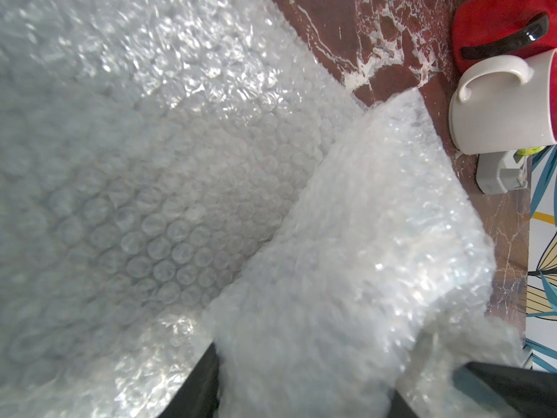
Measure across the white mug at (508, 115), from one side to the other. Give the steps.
Real size ≈ 9.4 cm
Edges: (502, 55), (512, 150)
Size in the image = sqrt((512 - 502)^2 + (150 - 55)^2) = 96 px
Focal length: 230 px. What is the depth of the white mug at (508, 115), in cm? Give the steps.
Depth = focal length * real size / size in the image = 230 * 9.4 / 96 = 22.5 cm
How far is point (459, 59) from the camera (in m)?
0.27
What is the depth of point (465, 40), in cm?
25.9
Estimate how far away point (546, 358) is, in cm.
53.0
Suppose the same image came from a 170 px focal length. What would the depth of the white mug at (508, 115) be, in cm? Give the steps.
Depth = focal length * real size / size in the image = 170 * 9.4 / 96 = 16.6 cm
